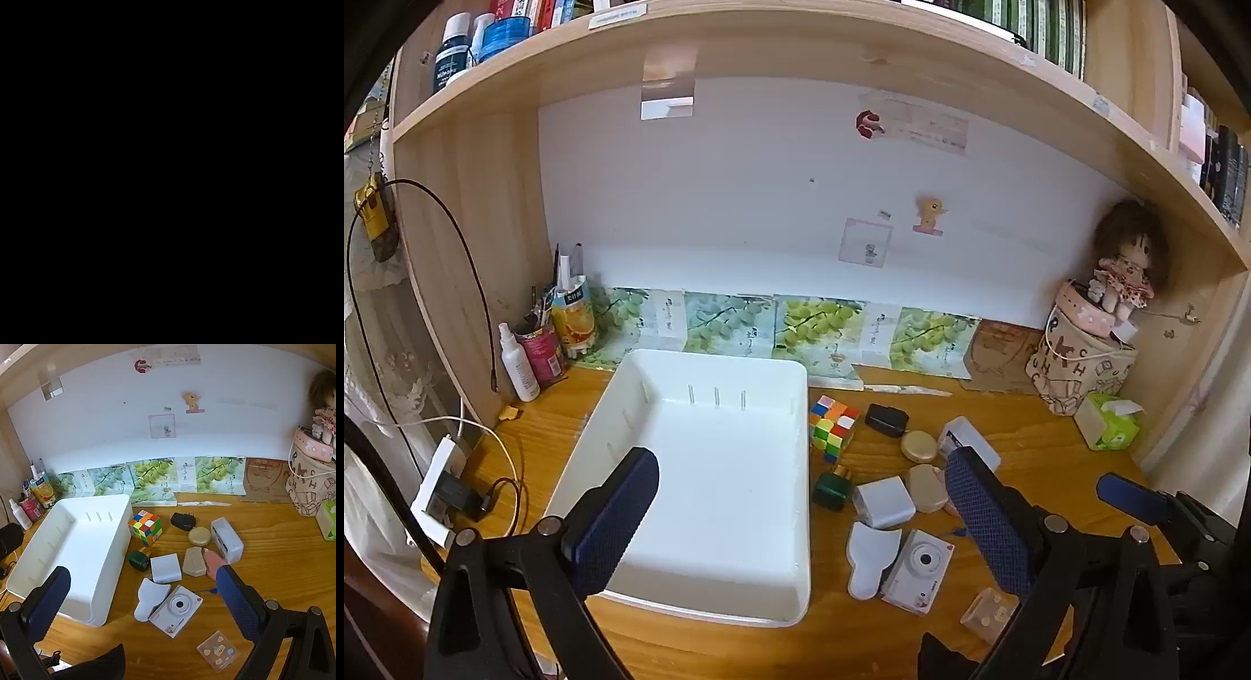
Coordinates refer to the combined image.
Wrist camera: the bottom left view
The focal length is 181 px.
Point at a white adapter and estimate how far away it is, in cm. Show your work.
Position in the image: (165, 568)
Edges: (151, 572), (179, 566)
Size in the image = √((179 - 151)² + (572 - 566)²) = 29 px
True size ≈ 5.7 cm
Distance from the camera = focal length · true size / size in the image = 181 · 5.7 / 29 = 35.6 cm
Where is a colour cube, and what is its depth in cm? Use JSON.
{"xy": [145, 528], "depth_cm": 41.0}
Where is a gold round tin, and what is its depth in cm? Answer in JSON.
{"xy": [199, 536], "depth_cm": 40.8}
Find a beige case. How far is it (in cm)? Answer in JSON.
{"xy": [194, 561], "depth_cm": 35.4}
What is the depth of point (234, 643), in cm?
22.9
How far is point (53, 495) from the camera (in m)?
0.67
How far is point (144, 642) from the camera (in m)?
0.27
